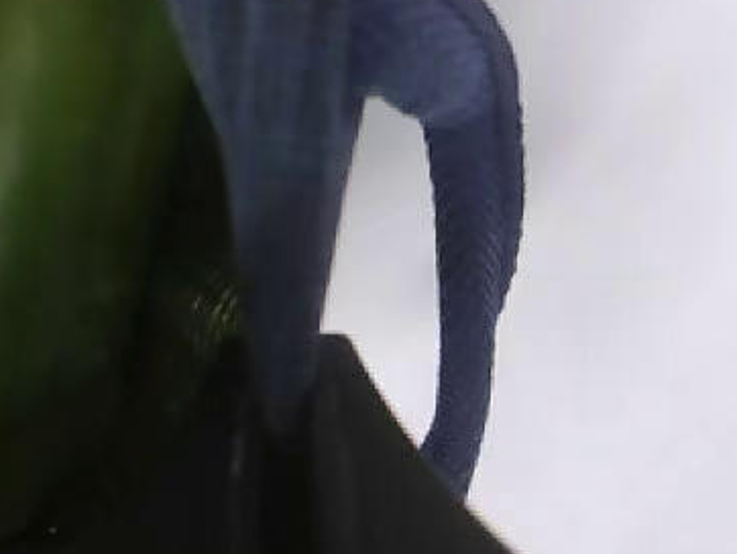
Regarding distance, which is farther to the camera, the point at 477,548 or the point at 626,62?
the point at 626,62

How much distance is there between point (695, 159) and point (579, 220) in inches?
1.57

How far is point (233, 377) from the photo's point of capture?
10.4cm

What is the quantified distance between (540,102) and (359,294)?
7.8cm

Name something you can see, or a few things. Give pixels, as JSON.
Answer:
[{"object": "loop handle", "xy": [471, 151]}, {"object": "cucumber", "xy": [25, 212]}]

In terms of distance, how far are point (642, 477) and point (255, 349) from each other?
0.236 meters

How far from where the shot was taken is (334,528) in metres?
0.080

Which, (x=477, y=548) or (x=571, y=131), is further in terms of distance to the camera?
(x=571, y=131)

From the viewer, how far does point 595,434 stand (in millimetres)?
313

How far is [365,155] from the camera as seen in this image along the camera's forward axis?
29.3 cm

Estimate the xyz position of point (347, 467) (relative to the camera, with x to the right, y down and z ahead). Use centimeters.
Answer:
(-0.2, 1.7, 8.9)

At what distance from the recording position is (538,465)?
31.2 centimetres

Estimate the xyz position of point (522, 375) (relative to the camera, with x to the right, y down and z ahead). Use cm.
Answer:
(4.6, 2.9, 30.8)

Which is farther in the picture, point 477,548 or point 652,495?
point 652,495

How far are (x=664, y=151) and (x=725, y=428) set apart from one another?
0.283ft

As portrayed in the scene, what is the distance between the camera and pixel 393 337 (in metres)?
0.300

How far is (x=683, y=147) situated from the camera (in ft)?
1.008

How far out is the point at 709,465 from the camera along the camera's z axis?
32.0 cm
